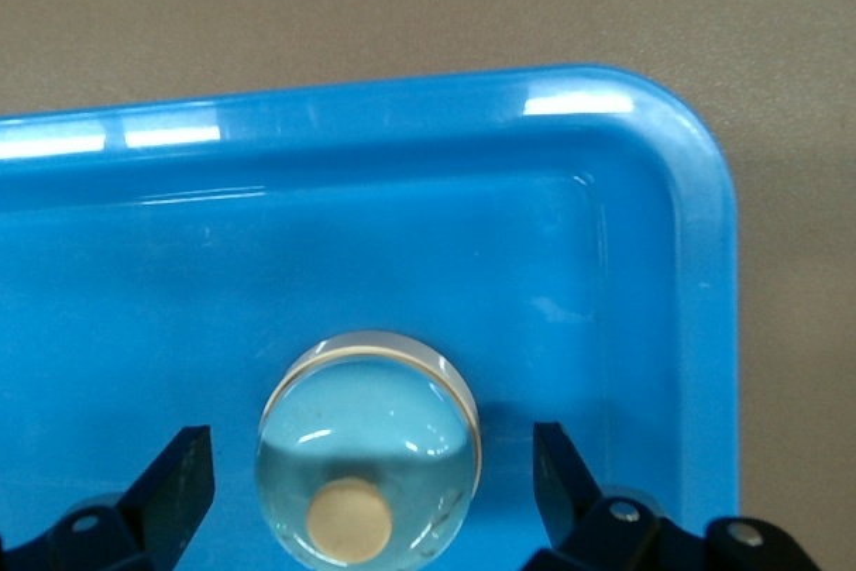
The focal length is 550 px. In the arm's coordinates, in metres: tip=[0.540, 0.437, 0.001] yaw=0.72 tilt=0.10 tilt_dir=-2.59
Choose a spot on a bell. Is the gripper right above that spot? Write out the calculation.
Bell: pixel (371, 451)
Going straight down, the gripper lands at: (372, 433)
Gap right in the image ~ 0.005 m
Gap up in the image ~ 0.012 m (as if seen from straight overhead; perspective puts the point's pixel below the landing spot)
Image right, in the arm's axes = (cos(yaw), sin(yaw)) = (cos(0.72), sin(0.72)) = (0.752, 0.659)
Image up, in the arm's axes = (-sin(yaw), cos(yaw)) = (-0.659, 0.752)
Move = gap right * image right + gap up * image up = 0.005 * (0.752, 0.659) + 0.012 * (-0.659, 0.752) = (-0.004, 0.012) m
New position = tip + move = (0.540, 0.437) + (-0.004, 0.012) = (0.536, 0.449) m
Distance to move = sqrt((-0.004)**2 + 0.012**2) = 0.013 m
Lined up (within 0.02 m)? 0.013 < 0.02, so yes
